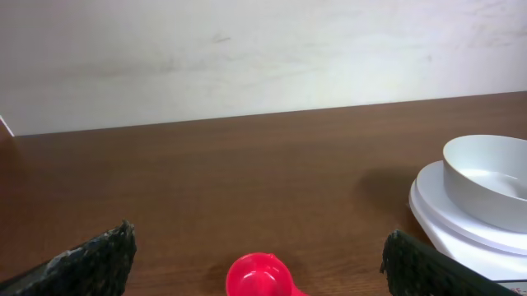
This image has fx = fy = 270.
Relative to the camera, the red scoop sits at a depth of 9.8 inches.
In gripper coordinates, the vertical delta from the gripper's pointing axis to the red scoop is 5.7 inches down.
